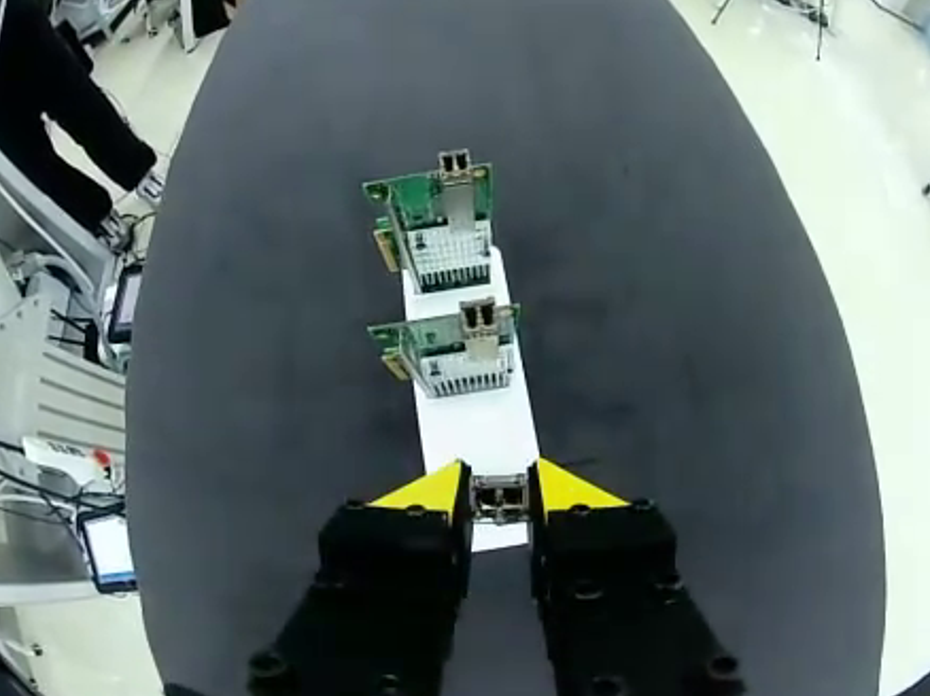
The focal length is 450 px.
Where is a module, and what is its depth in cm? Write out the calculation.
Pixel: (434, 232)
Edge pixels: (375, 236), (492, 213)
Size in pixels = √((492 - 375)² + (236 - 213)²) = 119 px
Actual size ≈ 6.9 cm
Distance from the camera = focal length × actual size / size in pixels = 450 × 6.9 / 119 = 26.1 cm
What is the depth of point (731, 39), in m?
1.736
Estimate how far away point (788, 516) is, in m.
0.284
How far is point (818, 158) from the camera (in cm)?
145.8
